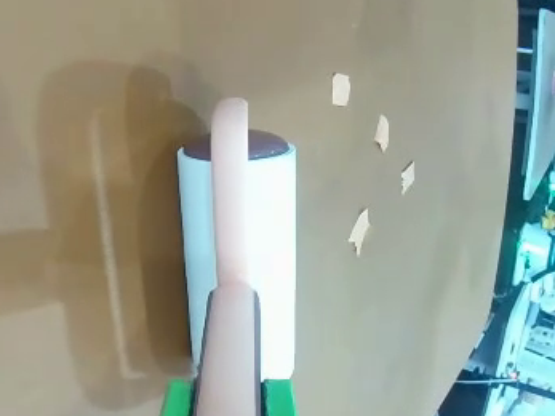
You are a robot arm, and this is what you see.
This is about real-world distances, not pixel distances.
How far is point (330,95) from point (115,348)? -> Approximately 19.5 centimetres
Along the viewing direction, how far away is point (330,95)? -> Approximately 33.7 centimetres
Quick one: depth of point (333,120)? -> Approximately 34.6 centimetres
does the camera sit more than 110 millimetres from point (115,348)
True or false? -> True
